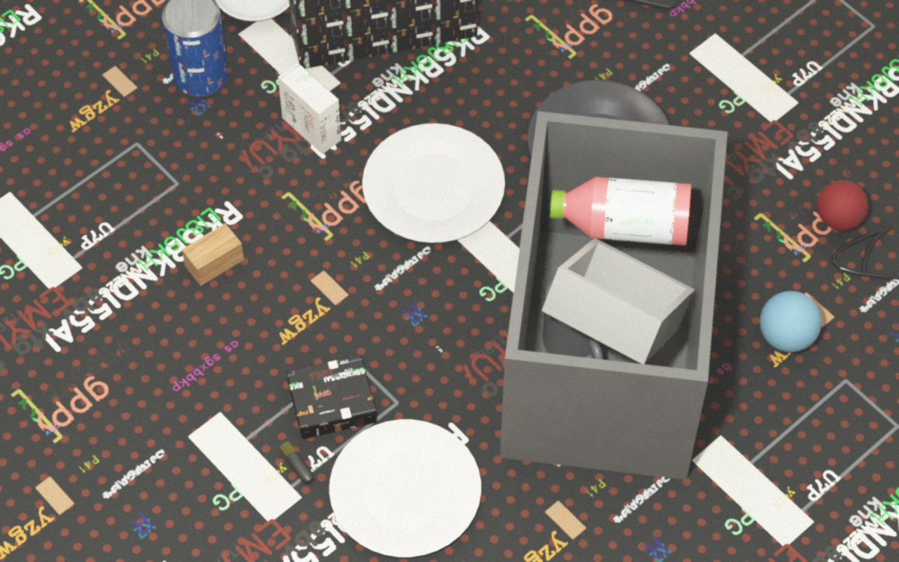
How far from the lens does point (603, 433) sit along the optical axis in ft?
7.502

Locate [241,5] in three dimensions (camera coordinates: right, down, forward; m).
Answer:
(-0.252, -0.332, 2.671)

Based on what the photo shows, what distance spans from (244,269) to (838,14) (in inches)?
31.10

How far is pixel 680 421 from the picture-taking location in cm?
224.1

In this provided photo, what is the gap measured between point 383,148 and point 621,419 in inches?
19.26

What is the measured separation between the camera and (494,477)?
2.353 m

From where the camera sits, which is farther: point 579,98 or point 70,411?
point 579,98

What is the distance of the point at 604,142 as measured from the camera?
2.343 metres

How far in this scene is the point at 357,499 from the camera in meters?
2.331

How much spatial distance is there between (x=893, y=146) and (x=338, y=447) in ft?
2.448

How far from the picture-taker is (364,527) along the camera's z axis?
2310mm

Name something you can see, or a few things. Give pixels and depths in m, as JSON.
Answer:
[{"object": "ball", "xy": [790, 321], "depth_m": 2.381}, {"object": "bottle", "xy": [626, 210], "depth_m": 2.283}]

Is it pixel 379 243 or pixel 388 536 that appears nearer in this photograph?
pixel 388 536

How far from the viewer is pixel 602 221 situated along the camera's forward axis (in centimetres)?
228.9

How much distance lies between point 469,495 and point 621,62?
1.983ft

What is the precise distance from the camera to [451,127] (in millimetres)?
2568

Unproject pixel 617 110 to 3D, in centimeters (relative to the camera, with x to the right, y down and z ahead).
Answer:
(19.7, -20.0, 259.0)
